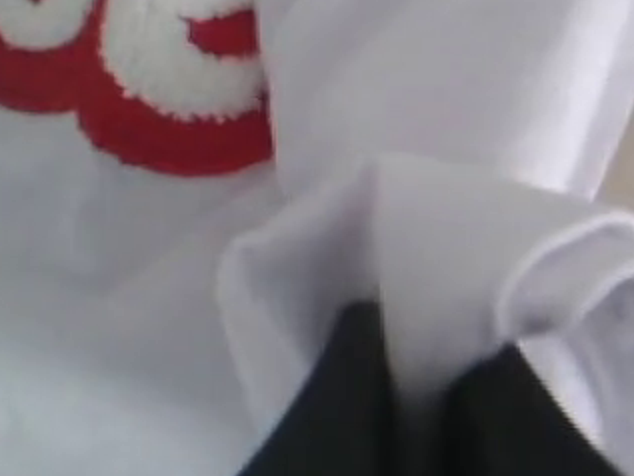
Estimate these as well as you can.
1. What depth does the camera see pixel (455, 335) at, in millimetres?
106 mm
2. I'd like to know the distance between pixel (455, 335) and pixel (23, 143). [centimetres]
13.1 cm
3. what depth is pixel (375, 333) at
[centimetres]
10.9 cm
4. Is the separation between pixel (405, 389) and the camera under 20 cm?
Yes
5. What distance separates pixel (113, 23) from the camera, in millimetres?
204 mm
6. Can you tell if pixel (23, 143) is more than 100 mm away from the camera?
Yes
